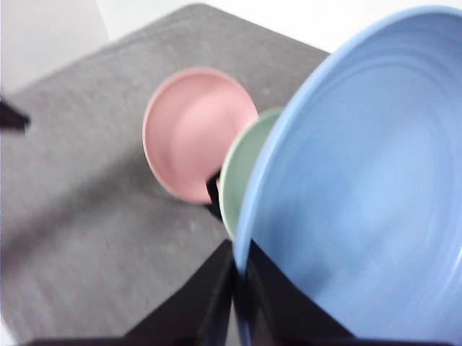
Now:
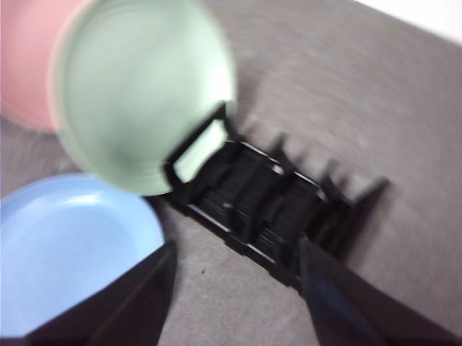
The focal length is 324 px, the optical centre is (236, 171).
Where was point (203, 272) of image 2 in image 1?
hidden
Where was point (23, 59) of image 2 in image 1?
[177, 146]
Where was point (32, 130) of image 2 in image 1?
[172, 196]
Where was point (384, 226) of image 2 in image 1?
out of view
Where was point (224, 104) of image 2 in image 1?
hidden
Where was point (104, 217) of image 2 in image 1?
hidden
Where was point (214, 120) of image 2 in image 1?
hidden
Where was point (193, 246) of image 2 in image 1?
hidden
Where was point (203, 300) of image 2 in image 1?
out of view
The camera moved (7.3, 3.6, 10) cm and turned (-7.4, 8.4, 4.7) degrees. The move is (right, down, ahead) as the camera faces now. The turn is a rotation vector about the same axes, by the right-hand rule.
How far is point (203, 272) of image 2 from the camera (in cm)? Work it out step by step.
In image 1: hidden, so can't triangulate
Depth by eye ≈ 33.7 cm
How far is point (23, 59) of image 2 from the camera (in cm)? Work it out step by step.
In image 1: (177, 146)
Lens distortion: small
Corrected for the turn = (177, 146) rotated by (7.4, -8.4, -4.7) degrees = (121, 109)
Parallax in x = 121 − 23 = 98 px
Pixels from centre = 121 − 236 = -115 px
Depth = (focal length × move right − pixels from centre × move ahead) / parallax = (324 × 7.3 − (-115) × 10) / 98 = (2365.2 − (-1150)) / 98 = 3515.2 / 98 = 35.9 cm
